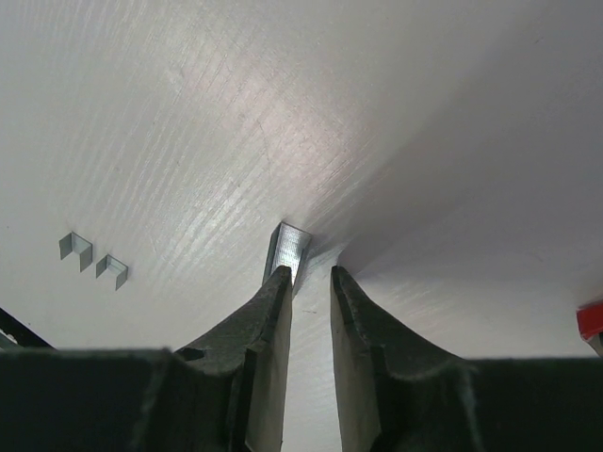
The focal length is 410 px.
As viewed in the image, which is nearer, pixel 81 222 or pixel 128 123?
pixel 128 123

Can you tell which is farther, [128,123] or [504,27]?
[128,123]

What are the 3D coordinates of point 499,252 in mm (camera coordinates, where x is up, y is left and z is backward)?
(-8, -58, -117)

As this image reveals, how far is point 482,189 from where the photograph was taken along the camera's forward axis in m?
0.11

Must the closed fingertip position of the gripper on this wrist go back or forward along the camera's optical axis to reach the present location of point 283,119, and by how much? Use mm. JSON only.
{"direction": "back", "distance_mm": 29}

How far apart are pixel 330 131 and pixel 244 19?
0.04 m

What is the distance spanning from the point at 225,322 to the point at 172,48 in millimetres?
82

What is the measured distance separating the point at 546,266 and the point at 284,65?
9.3 cm

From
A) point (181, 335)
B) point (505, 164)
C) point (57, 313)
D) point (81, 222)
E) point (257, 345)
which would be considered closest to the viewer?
point (257, 345)

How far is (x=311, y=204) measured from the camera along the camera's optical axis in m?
0.14

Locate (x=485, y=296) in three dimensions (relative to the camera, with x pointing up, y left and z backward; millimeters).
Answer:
(-23, -59, -128)

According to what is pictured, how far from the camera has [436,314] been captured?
0.463 feet

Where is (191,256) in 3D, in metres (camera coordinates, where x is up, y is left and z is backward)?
(-0.013, 0.048, -0.179)

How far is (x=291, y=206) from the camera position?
13.9 centimetres

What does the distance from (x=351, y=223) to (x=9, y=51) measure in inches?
5.43

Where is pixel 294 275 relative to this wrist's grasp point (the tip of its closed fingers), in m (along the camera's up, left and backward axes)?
(-0.002, 0.006, -0.005)

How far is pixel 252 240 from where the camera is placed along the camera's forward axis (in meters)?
0.16

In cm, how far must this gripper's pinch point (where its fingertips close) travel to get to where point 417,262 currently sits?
4.0

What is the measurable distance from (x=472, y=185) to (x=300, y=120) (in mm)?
52

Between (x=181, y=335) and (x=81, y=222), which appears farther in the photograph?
(x=181, y=335)

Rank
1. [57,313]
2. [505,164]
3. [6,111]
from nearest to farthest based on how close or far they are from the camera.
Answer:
1. [505,164]
2. [6,111]
3. [57,313]

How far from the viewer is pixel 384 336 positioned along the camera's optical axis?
0.273 ft

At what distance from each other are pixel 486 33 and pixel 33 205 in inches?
8.47

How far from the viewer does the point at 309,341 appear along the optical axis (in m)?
0.18

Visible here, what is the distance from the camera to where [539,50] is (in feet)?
0.28

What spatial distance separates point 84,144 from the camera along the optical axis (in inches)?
6.42

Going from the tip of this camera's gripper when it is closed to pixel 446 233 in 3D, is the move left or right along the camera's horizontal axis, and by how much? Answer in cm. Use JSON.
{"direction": "right", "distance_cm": 4.0}
